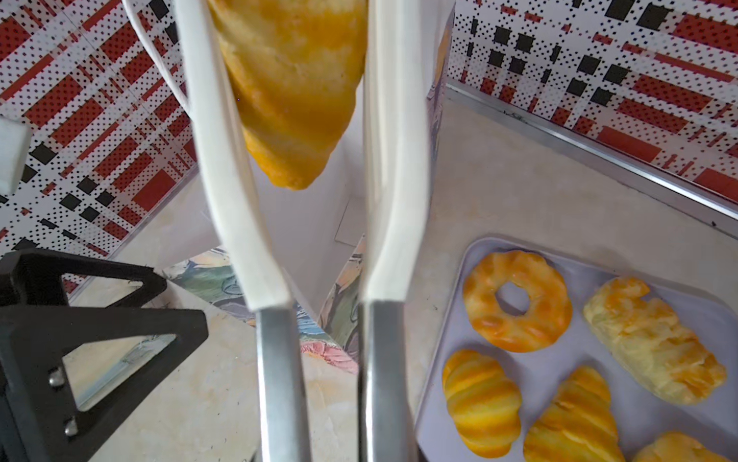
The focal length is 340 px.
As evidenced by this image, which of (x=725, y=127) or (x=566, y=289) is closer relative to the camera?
(x=566, y=289)

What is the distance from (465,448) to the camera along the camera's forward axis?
0.345 meters

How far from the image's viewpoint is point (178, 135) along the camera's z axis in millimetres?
540

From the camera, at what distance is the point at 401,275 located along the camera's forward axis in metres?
0.064

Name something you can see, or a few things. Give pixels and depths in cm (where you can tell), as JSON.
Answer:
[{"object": "open paper bag", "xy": [308, 245]}, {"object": "golden croissant", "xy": [291, 65]}, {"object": "lilac tray", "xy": [588, 330], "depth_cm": 38.2}]

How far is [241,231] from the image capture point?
0.198ft

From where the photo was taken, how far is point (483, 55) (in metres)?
0.523

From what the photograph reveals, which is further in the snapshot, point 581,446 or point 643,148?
point 643,148

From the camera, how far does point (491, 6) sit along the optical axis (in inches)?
18.24

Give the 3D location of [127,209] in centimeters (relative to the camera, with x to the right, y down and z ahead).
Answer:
(-39.7, -3.3, 52.3)

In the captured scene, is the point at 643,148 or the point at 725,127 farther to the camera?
the point at 643,148

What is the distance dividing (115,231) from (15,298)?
0.447 meters

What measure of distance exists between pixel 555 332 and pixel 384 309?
361 millimetres

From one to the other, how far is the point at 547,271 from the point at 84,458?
403 mm

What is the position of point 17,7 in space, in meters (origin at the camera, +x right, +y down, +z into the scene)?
(-0.362, -0.214, 0.323)

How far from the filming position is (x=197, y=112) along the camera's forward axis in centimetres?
6.3

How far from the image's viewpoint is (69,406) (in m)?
0.120
